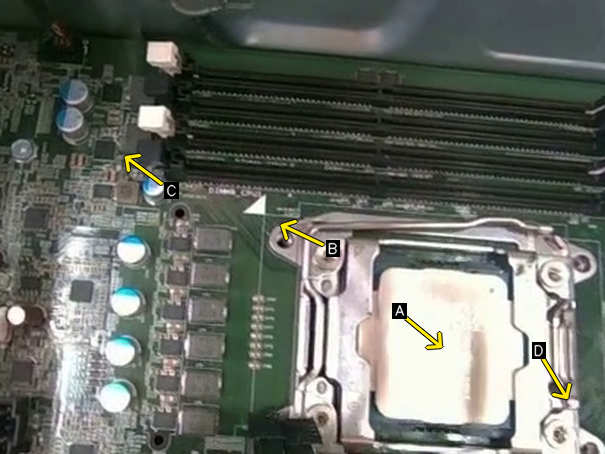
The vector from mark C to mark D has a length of 15.1 cm.
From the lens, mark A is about 17.2 cm away.
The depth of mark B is 17.8 cm.
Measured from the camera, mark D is 17.7 cm away.
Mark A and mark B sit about 5.8 cm from each other.
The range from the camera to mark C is 17.7 cm.
